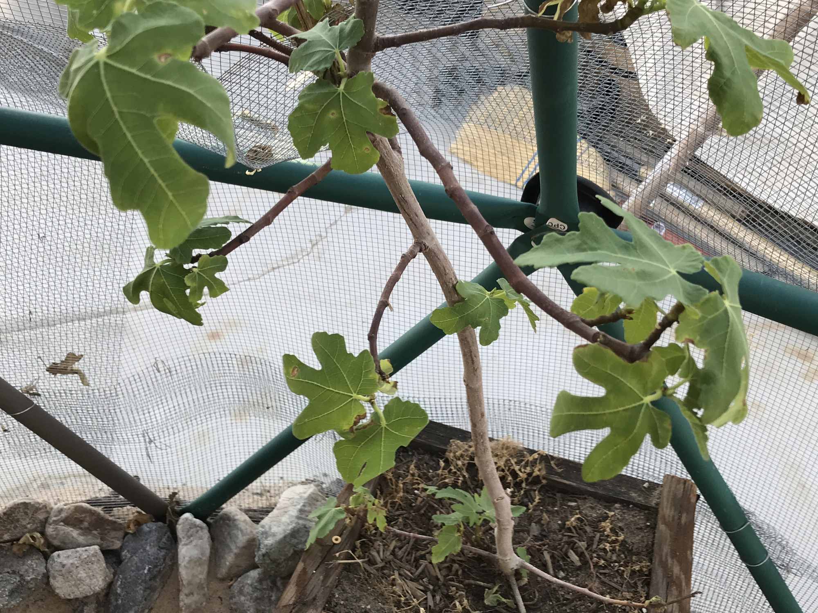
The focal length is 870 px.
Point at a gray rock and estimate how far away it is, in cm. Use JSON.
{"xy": [287, 529], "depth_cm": 175.0}
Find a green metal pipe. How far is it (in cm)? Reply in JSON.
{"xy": [293, 443], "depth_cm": 166.5}
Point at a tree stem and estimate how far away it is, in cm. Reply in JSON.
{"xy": [465, 347], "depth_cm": 119.8}
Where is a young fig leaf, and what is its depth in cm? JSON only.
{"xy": [629, 258], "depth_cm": 82.0}
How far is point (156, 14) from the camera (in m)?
0.746
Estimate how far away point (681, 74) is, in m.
1.300
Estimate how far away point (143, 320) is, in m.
1.898
